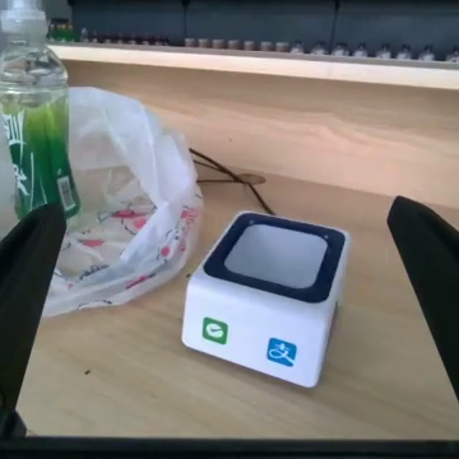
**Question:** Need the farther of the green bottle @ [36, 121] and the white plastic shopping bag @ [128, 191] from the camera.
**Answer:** The white plastic shopping bag.

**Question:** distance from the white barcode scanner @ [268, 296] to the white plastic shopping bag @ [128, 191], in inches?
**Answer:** 12.5 in.

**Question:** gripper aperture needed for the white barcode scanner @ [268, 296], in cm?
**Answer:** 9.7 cm.

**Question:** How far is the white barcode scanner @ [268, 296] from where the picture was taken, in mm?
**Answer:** 274 mm.

